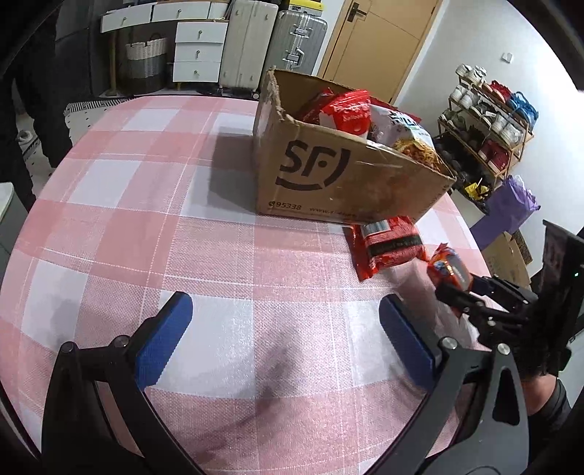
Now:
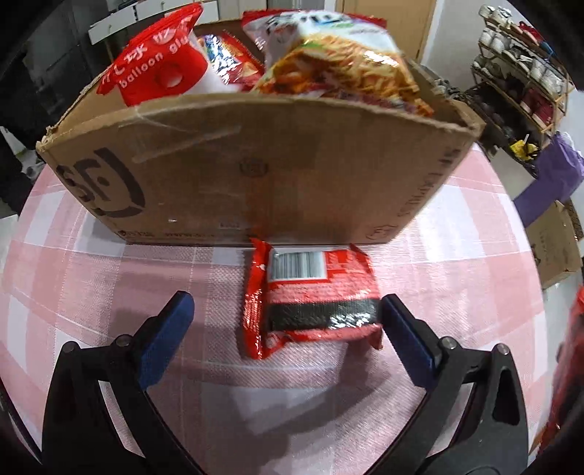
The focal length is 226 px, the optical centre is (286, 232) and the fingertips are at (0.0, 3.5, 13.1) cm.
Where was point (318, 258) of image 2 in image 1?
[384, 222]
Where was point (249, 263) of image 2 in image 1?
[350, 233]
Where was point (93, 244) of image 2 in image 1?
[214, 212]
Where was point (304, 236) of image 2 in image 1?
[375, 218]
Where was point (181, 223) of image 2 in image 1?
[332, 202]
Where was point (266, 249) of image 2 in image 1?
[356, 226]
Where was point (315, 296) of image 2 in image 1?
[387, 237]
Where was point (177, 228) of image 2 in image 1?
[325, 205]
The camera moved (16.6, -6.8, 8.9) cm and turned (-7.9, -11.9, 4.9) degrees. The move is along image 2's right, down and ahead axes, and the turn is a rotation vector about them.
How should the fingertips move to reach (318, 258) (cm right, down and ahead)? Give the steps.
Match in image 1: (384, 222)
Lens distortion: too large to triangulate
Estimated depth ≈ 13.9 cm
Right of the camera = (x − centre x) × depth ÷ focal length = (318 − 286) × 13.9 ÷ 226 = 2.0 cm
Down from the camera = (y − centre y) × depth ÷ focal length = (258 − 232) × 13.9 ÷ 226 = 1.6 cm
Offset = (right, down, depth) − fingertips = (2.0, 1.6, 13.9) − (0.0, 3.5, 13.1) = (2.0, -1.9, 0.8) cm
Would the fingertips close on that exact spot? maybe
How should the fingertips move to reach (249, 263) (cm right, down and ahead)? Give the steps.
Match in image 1: (350, 233)
Lens distortion: small
With the camera's turn undone = (350, 233) rotated by (7.9, 11.9, -4.9) degrees = (404, 192)
Disparity in x = 404 − 249 = 155 px
Pixels from centre = 404 − 286 = 118 px
Depth = (focal length × move right − pixels from centre × move ahead) ÷ disparity = (226 × 16.6 − 118 × 8.9) ÷ 155 = (3751.6 − 1050.2) ÷ 155 = 2701.4 ÷ 155 = 17.4 cm
Right of the camera = (x − centre x) × depth ÷ focal length = (249 − 286) × 17.4 ÷ 226 = -2.8 cm
Down from the camera = (y − centre y) × depth ÷ focal length = (263 − 232) × 17.4 ÷ 226 = 2.4 cm
Offset = (right, down, depth) − fingertips = (-2.8, 2.4, 17.4) − (0.0, 3.5, 13.1) = (-2.8, -1.1, 4.3) cm
Would the fingertips close on that exact spot? no
